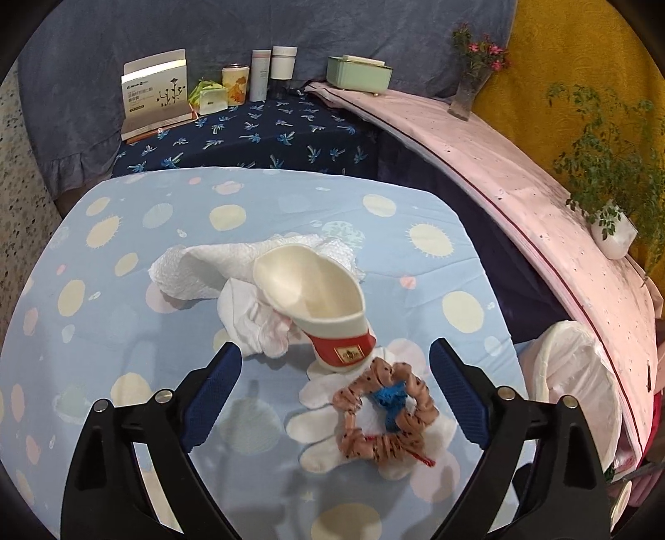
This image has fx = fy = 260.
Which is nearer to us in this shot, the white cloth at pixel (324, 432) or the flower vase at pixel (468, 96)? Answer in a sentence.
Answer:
Of the white cloth at pixel (324, 432) and the flower vase at pixel (468, 96), the one in front from the camera's view is the white cloth.
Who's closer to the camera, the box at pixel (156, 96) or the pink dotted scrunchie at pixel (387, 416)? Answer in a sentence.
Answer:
Between the pink dotted scrunchie at pixel (387, 416) and the box at pixel (156, 96), the nearer to the camera turns out to be the pink dotted scrunchie.
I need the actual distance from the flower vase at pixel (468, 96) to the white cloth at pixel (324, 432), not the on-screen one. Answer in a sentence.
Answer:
A straight line from the flower vase at pixel (468, 96) to the white cloth at pixel (324, 432) would be 116.4 cm long.
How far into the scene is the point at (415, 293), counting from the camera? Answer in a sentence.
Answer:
Along the camera's viewing axis, the point at (415, 293) is 25.6 cm out.
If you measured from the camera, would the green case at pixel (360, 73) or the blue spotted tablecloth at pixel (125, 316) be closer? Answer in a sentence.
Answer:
Of the two, the green case at pixel (360, 73) and the blue spotted tablecloth at pixel (125, 316), the one nearest the camera is the blue spotted tablecloth.
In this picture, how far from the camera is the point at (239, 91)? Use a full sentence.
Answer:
The camera's distance to the point at (239, 91) comes out to 61.5 cm.
